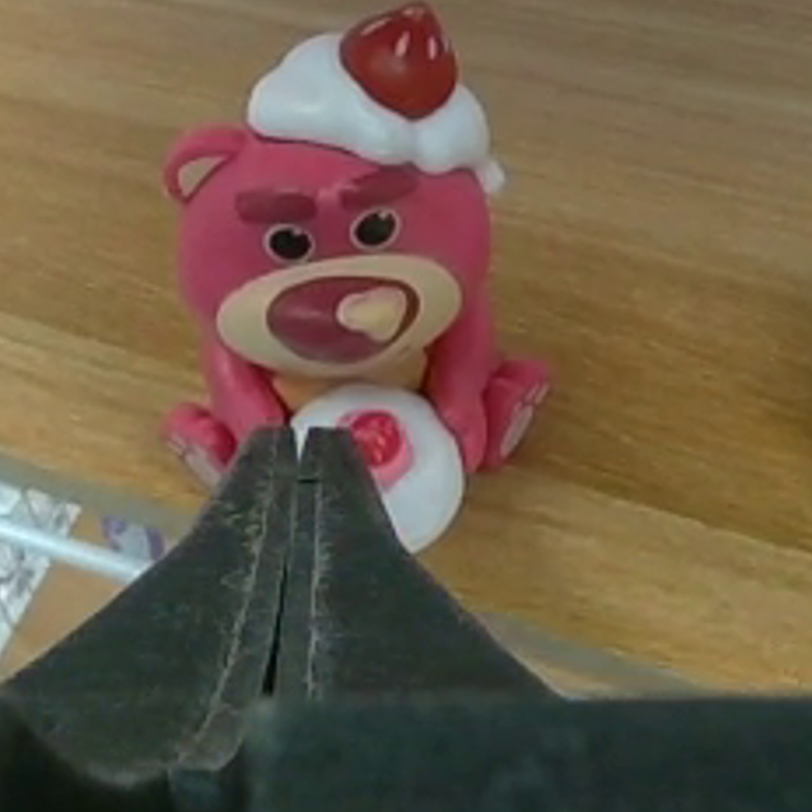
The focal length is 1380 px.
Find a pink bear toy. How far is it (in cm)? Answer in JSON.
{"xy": [330, 208], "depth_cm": 14.9}
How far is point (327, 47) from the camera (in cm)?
15.1
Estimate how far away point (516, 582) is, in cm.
17.5
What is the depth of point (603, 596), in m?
0.173
